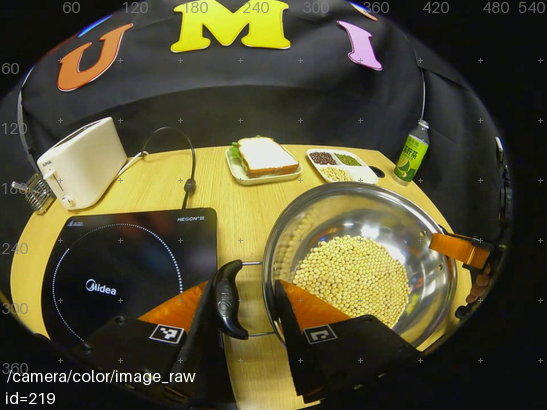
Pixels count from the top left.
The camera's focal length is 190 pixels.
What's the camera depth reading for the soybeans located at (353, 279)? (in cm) Around 19 cm
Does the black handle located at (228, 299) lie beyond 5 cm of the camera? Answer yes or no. Yes
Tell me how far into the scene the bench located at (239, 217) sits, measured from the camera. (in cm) Around 25 cm
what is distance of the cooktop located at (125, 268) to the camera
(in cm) Around 13 cm
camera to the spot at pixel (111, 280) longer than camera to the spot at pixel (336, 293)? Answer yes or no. No
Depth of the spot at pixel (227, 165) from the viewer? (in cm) Around 37 cm
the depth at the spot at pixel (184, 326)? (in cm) Around 7 cm
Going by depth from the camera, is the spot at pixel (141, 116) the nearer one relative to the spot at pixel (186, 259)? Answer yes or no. No
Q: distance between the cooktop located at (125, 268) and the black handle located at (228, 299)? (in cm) Around 12 cm
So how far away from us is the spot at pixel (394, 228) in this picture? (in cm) Around 23 cm
